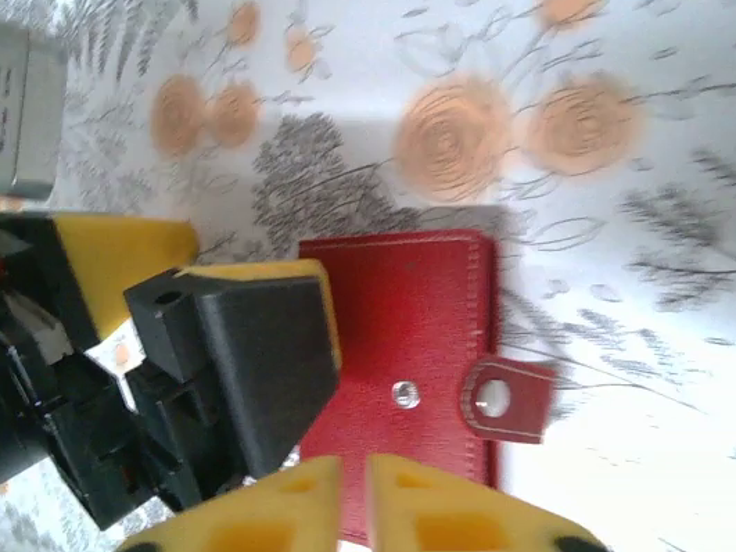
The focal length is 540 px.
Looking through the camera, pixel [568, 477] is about 16.3 centimeters away.
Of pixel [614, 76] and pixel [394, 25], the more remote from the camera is pixel [394, 25].
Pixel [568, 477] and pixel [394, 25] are 16.1 centimeters apart.
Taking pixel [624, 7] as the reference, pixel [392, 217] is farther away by 4.3 centimeters.
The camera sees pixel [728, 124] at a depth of 14.0 centimeters.
